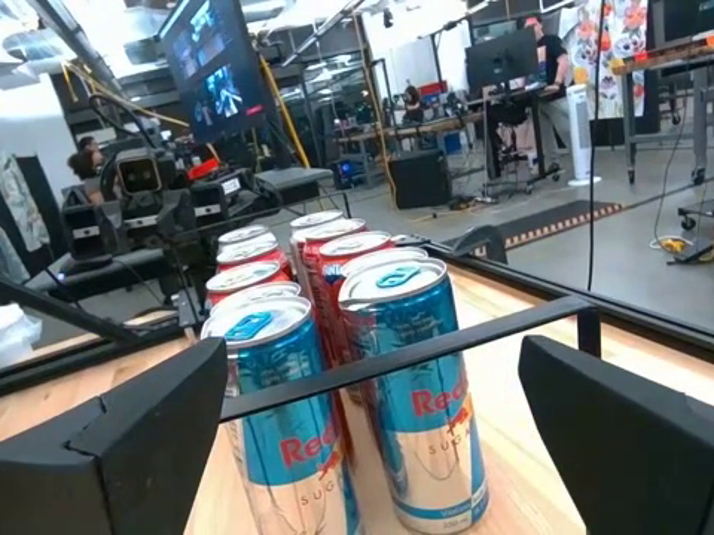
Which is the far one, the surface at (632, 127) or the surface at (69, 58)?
The more distant is the surface at (69, 58).
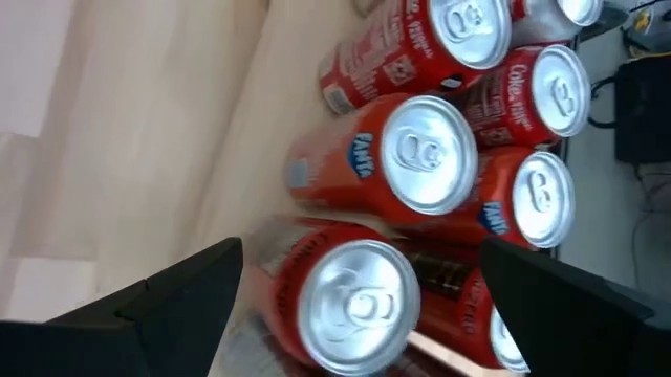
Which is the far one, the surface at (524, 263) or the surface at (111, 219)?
The more distant is the surface at (111, 219).
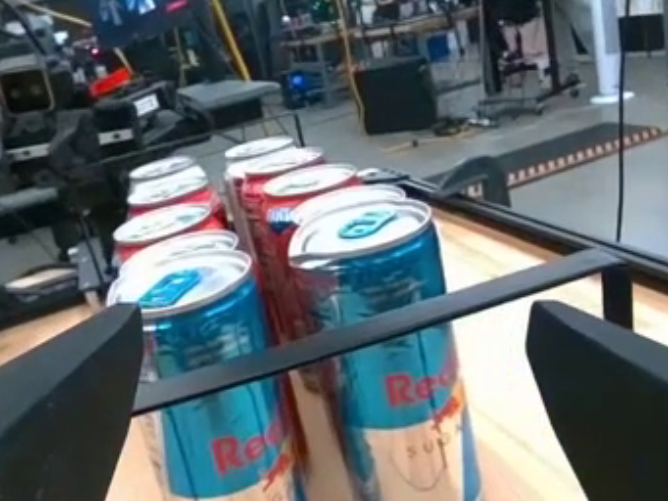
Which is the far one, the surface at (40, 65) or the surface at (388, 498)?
The more distant is the surface at (40, 65).
